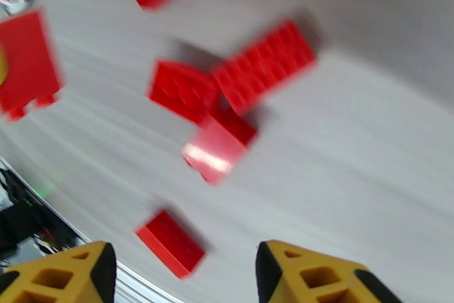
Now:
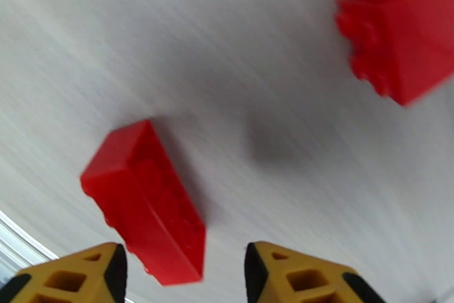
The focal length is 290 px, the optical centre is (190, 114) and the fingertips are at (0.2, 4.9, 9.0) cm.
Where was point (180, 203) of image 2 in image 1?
[184, 241]
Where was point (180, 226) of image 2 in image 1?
[180, 249]
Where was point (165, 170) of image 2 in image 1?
[174, 229]
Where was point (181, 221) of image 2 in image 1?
[181, 248]
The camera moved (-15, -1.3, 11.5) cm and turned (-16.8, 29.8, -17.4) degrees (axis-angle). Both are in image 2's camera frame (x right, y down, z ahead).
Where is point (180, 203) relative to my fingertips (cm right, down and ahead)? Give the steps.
Same point in image 1: (184, 241)
Lens distortion: small
With the camera's turn undone = (184, 241) rotated by (16.8, -29.8, 17.4) degrees = (-6, 129)
Shift in x = -6 - 180 = -186 px
Pixels from centre = -6 - 190 = -196 px
Depth = (focal length * move right - pixels from centre * move ahead) / shift = (290 * (-15) - (-196) * 11.5) / (-186) = (-4350 - (-2254)) / (-186) = -2096 / (-186) = 11.3 cm
Right of the camera = (x - centre x) * depth / focal length = (180 - 190) * 11.3 / 290 = -0.4 cm
Down from the camera = (y - centre y) * depth / focal length = (203 - 114) * 11.3 / 290 = 3.5 cm
Offset = (right, down, depth) - fingertips = (-0.4, 3.5, 11.3) - (0.2, 4.9, 9.0) = (-0.6, -1.4, 2.3) cm
Between the fingers? no
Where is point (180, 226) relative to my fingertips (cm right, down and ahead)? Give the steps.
Same point in image 1: (180, 249)
Lens distortion: small
With the camera's turn undone = (180, 249) rotated by (16.8, -29.8, 17.4) degrees = (-14, 137)
Shift in x = -14 - 180 = -194 px
Pixels from centre = -14 - 190 = -204 px
Depth = (focal length * move right - pixels from centre * move ahead) / shift = (290 * (-15) - (-204) * 11.5) / (-194) = (-4350 - (-2346)) / (-194) = -2004 / (-194) = 10.3 cm
Right of the camera ≈ -0.4 cm
Down from the camera ≈ 4.2 cm
Offset = (right, down, depth) - fingertips = (-0.4, 4.2, 10.3) - (0.2, 4.9, 9.0) = (-0.6, -0.7, 1.3) cm
Between the fingers? maybe
